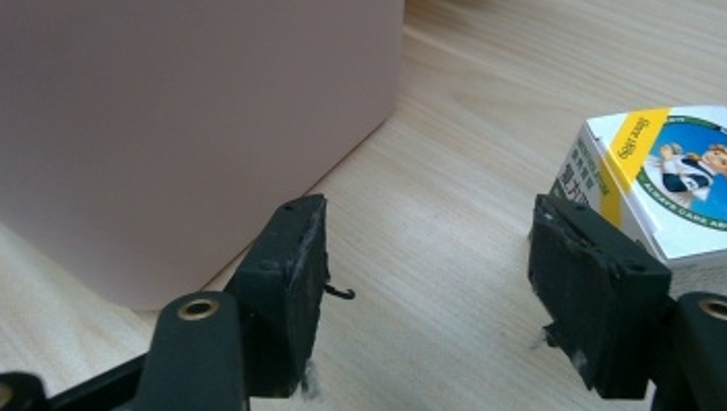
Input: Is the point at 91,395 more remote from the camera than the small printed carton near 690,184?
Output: No.
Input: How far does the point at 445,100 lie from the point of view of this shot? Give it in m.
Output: 0.218 m.
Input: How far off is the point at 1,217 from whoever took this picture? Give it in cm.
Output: 10.1 cm.
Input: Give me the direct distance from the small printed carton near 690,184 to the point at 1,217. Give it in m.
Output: 0.159 m.
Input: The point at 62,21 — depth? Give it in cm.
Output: 8.2 cm.
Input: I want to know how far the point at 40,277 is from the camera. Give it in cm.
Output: 16.9 cm.
